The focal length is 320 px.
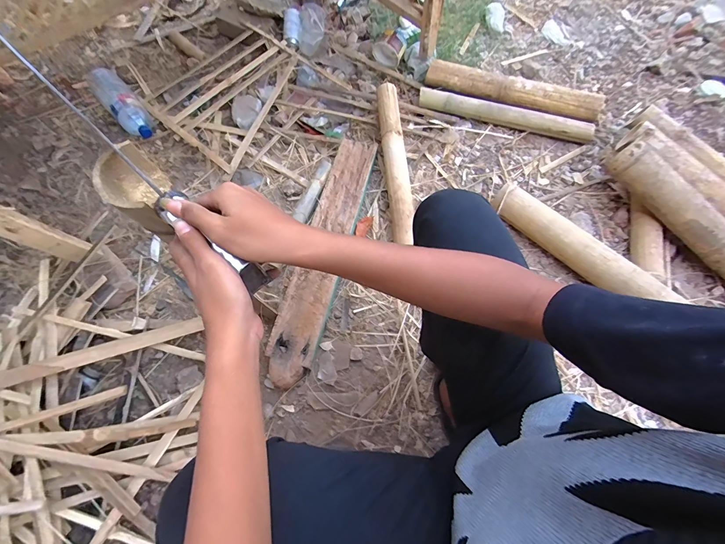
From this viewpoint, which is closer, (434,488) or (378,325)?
(434,488)

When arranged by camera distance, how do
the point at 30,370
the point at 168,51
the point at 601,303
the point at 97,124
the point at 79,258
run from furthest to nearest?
the point at 168,51 > the point at 97,124 > the point at 79,258 > the point at 30,370 > the point at 601,303

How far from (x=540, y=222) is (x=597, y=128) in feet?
1.449

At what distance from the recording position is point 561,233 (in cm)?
76.6

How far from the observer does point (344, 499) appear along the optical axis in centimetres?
34.7

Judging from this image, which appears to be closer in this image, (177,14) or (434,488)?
(434,488)

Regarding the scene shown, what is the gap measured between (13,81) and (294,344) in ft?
4.459

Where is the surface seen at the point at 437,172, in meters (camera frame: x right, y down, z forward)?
(0.225, -0.297, 0.953)

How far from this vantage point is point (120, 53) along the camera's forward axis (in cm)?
114.5

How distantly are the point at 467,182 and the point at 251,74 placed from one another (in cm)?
81.9

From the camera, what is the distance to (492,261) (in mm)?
320

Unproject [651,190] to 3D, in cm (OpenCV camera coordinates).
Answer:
(67.9, -19.2, 74.8)

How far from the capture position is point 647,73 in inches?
41.64

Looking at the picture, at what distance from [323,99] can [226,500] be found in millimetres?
1115

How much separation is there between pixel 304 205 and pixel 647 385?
776 millimetres

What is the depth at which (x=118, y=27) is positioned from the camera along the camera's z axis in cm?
120.2

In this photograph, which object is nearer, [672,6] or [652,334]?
[652,334]

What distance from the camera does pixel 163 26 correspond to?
1.198 m

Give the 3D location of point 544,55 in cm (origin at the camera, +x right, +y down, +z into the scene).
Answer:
(61.8, -73.6, 108.4)

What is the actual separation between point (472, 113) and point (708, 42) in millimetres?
883

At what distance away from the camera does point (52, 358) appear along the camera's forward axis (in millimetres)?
655

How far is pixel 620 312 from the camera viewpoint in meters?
0.250

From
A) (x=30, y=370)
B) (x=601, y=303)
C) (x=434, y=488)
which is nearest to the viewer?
(x=601, y=303)
